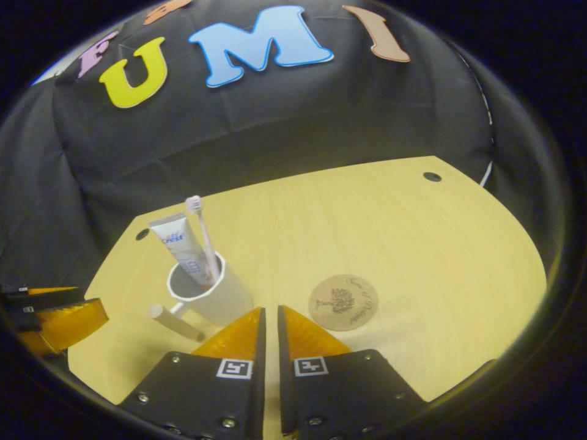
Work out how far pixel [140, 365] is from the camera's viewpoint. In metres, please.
0.152 m
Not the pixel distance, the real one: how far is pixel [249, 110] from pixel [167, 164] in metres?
0.323 m
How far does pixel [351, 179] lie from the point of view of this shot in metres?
0.506 m
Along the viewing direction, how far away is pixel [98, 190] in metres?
0.547 m
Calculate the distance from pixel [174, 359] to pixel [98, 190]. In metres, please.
0.943 m
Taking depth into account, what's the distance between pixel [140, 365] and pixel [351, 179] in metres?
0.634 m
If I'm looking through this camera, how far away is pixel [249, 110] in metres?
0.448 m
